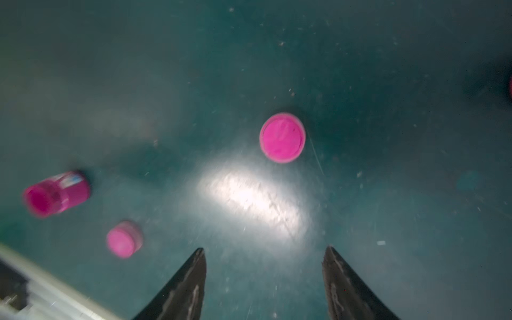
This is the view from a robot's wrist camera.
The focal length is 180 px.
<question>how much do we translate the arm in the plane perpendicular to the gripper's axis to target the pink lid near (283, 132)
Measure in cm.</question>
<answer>1.5 right and 4.5 up</answer>
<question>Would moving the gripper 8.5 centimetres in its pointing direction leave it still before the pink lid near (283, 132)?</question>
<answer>No.</answer>
